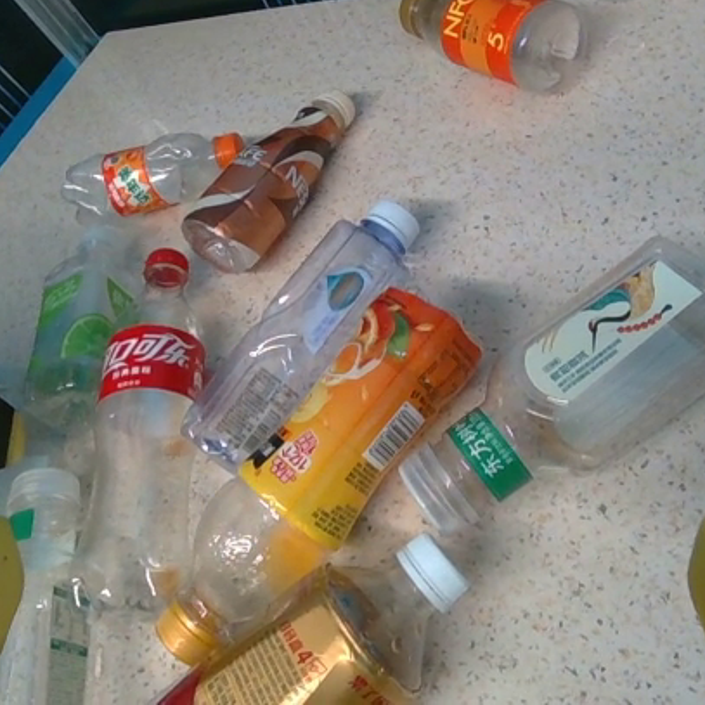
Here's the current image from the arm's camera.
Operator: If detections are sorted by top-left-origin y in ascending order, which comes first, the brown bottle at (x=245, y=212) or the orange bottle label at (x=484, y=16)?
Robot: the orange bottle label
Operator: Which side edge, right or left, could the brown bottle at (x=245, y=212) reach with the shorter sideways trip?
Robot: left
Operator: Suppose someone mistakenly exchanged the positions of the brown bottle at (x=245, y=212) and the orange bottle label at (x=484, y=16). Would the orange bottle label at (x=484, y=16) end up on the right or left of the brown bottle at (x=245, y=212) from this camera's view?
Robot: left
